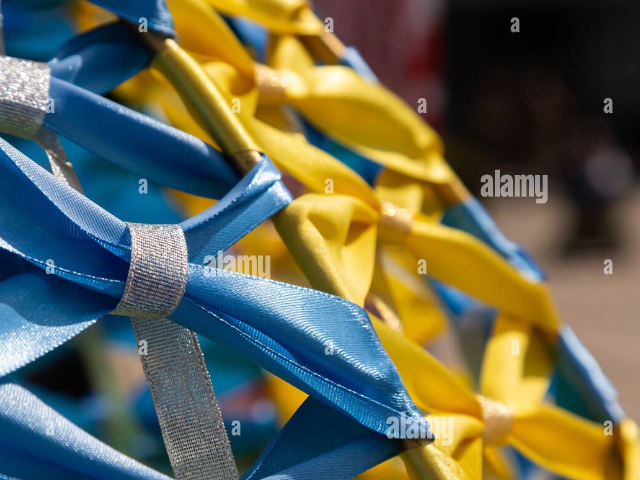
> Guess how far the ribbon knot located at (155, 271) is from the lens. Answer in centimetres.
27.8
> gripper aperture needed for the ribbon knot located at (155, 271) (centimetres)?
1.2
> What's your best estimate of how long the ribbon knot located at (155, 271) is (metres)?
0.019
